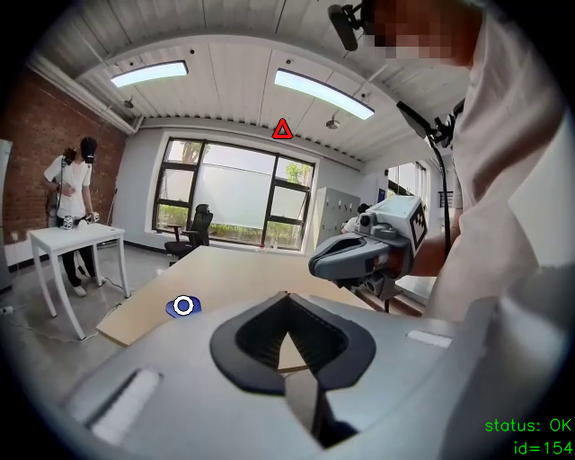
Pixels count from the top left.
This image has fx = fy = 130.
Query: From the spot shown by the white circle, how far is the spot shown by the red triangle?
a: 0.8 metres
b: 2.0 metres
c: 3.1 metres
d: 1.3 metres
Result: c
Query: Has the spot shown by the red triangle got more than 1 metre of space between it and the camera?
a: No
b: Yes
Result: b
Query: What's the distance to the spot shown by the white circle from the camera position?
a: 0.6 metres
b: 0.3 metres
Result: b
